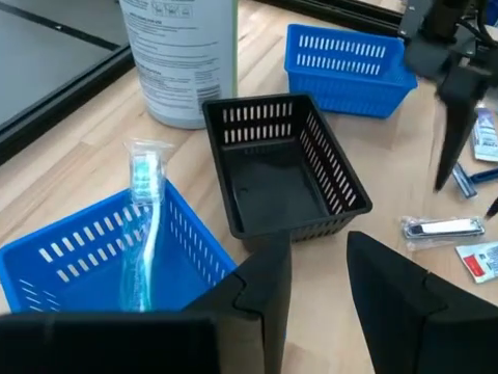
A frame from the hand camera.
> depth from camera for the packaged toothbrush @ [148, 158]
approximately 23.8 cm
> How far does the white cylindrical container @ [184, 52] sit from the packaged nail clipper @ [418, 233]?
approximately 27.2 cm
